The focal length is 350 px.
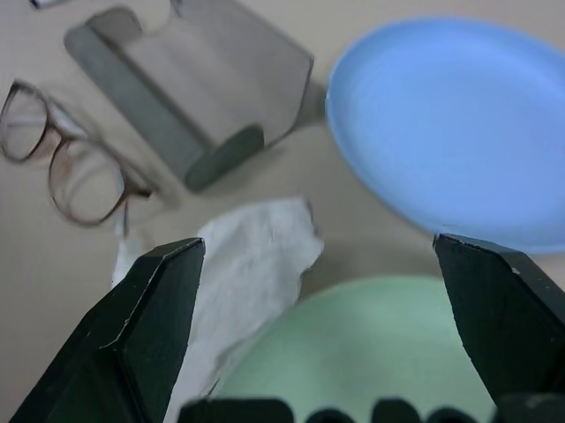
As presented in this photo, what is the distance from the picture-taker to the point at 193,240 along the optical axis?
0.101 meters

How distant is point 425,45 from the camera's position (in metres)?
0.265

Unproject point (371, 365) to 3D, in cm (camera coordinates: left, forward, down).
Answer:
(-4.2, 15.8, 7.0)

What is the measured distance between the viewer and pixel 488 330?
7.7 cm

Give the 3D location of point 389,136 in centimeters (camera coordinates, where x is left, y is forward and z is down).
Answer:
(-7.2, 22.7, -5.0)

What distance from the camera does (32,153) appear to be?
0.696 ft

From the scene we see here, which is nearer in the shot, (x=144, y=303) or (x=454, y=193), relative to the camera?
(x=144, y=303)

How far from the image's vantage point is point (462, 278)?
8.9cm

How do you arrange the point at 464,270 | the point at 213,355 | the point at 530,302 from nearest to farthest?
the point at 530,302 → the point at 464,270 → the point at 213,355

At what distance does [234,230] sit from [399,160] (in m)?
0.114

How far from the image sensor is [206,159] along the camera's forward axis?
19.5 cm

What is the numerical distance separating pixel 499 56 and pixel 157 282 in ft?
0.990

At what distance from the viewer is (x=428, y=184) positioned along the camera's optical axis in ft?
0.689

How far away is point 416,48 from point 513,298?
0.247 m

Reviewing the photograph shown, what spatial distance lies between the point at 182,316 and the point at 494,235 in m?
0.181

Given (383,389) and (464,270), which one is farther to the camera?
(383,389)

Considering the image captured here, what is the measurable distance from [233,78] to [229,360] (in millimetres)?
184

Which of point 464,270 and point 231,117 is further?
point 231,117

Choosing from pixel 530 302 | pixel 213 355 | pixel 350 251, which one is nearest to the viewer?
pixel 530 302

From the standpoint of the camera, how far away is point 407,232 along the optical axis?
19.3 centimetres

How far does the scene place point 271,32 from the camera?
0.769 feet

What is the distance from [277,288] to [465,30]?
248 millimetres

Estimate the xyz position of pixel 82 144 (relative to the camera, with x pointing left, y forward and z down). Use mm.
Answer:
(123, 216, -43)
